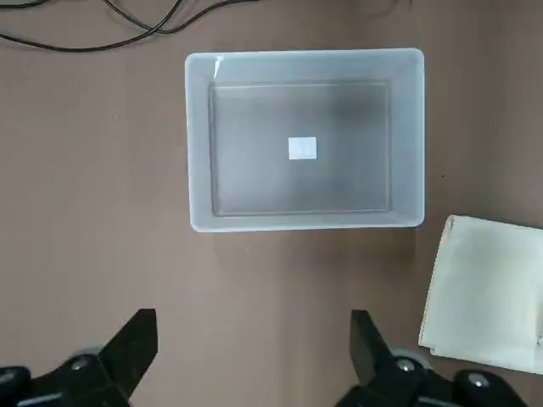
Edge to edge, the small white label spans 1.8 in.
